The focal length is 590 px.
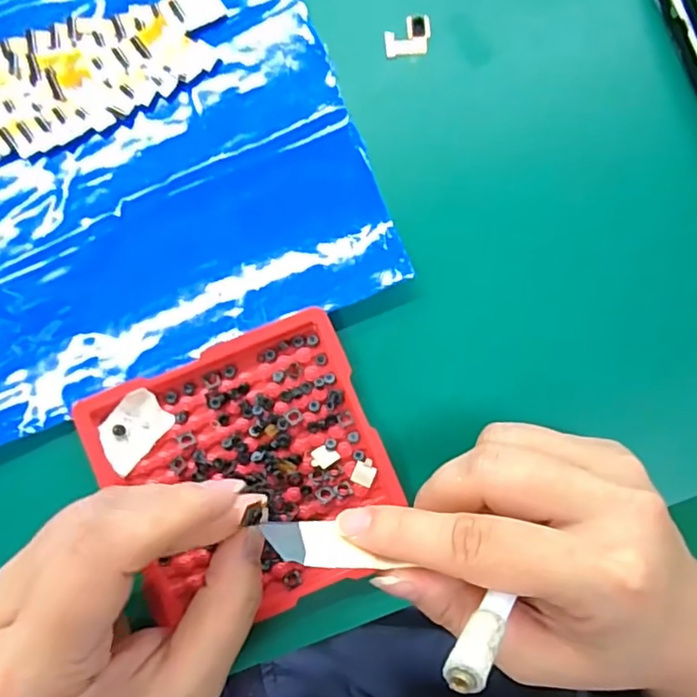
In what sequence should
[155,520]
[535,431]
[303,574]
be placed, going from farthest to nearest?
[303,574], [535,431], [155,520]

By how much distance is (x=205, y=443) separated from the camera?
22.8 cm

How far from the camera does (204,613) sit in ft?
0.546

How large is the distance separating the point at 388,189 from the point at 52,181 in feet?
0.428

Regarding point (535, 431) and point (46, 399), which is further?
point (46, 399)

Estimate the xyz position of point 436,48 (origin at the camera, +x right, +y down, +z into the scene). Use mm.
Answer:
(37, -115, 256)

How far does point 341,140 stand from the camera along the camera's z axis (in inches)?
9.93

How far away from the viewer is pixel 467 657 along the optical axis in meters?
0.133

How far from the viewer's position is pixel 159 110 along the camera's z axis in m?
0.259

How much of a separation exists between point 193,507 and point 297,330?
0.095m

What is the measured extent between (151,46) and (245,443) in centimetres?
15.7

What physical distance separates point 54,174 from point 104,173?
0.018 metres

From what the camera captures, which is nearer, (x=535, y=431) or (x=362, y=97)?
(x=535, y=431)

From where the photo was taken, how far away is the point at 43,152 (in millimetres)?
256

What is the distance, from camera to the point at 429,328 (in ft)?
0.766

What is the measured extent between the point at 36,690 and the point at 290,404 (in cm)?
12.1

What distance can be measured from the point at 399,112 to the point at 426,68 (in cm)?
2.0

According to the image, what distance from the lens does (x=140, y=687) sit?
157 mm

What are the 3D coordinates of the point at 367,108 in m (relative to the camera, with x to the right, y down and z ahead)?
(0.009, -0.091, 0.253)

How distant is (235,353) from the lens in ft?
0.767

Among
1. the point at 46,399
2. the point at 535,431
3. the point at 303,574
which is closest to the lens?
the point at 535,431

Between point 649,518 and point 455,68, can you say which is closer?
point 649,518

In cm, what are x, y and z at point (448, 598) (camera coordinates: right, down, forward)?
(2.9, 7.4, 16.1)
